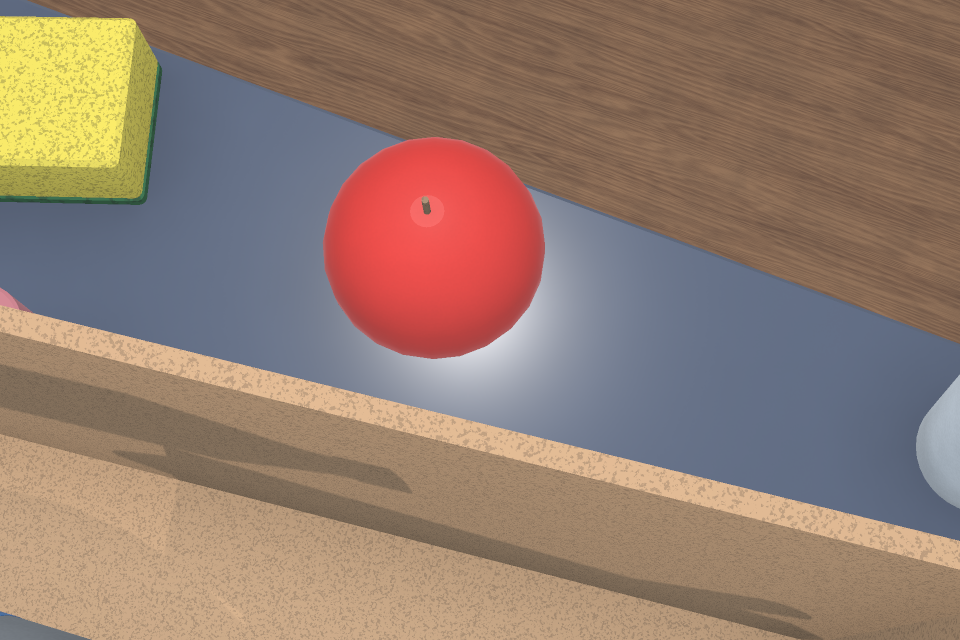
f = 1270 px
The point at (411,176) appears at a camera distance of 0.436 m.
For the point at (372,371) versus the point at (53,1), the deeper object is the point at (53,1).
From the look of it, the point at (395,505) is 0.383 m from the camera.
The picture puts the point at (641,433) at a depth of 0.482 m.
